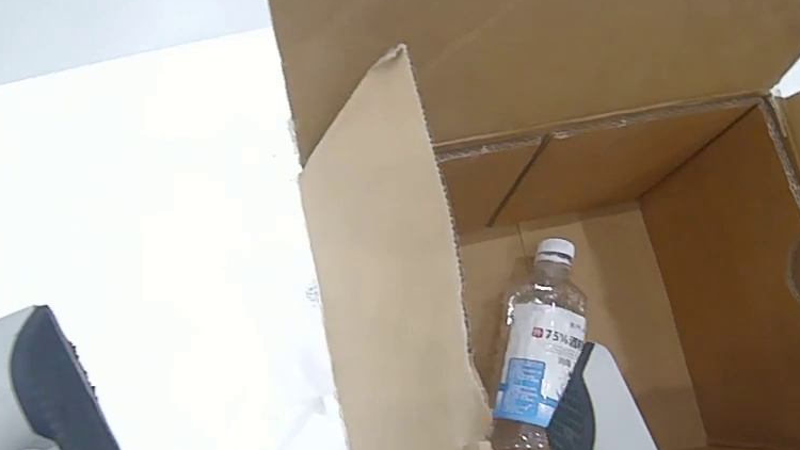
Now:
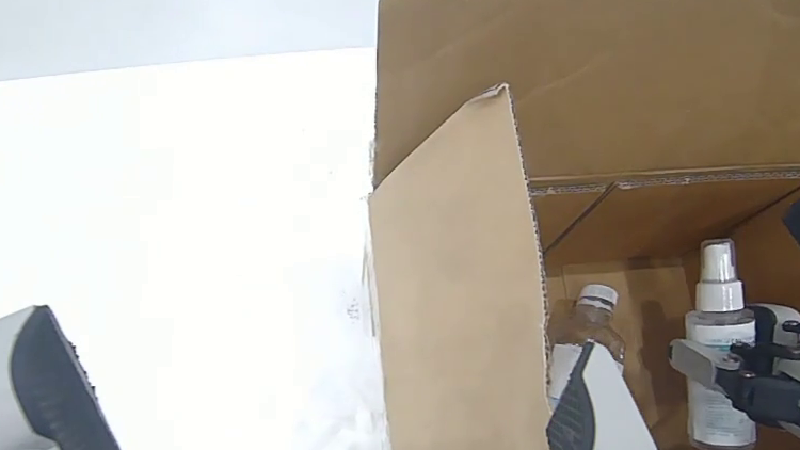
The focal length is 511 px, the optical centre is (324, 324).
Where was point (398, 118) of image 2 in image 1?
[309, 92]
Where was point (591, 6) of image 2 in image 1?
out of view
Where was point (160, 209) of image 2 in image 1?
[107, 213]
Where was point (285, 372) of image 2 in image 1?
[251, 363]
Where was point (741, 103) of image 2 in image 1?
[666, 35]
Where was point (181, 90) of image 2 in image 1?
[115, 88]
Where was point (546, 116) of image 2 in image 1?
[464, 73]
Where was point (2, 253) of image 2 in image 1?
out of view
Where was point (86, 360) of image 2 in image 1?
hidden
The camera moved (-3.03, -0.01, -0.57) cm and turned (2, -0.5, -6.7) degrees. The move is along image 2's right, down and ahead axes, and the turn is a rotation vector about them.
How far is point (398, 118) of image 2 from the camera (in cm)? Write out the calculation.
Match in image 1: (309, 92)
Lens distortion: small
Without the rotation = (309, 92) rotated by (-2, 0.5, 6.7) degrees = (339, 113)
Parallax in x = 339 - 398 = -59 px
Pixels from centre = 339 - 324 = 15 px
Depth = (focal length × move right - pixels from centre × move ahead) / parallax = (511 × (-3.03) - 15 × (-0.57)) / (-59) = (-1548.33 - (-8.55)) / (-59) = -1539.78 / (-59) = 26.1 cm
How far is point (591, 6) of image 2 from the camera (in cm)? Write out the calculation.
Match in image 1: out of view, so can't triangulate
Depth by eye ≈ 21.7 cm
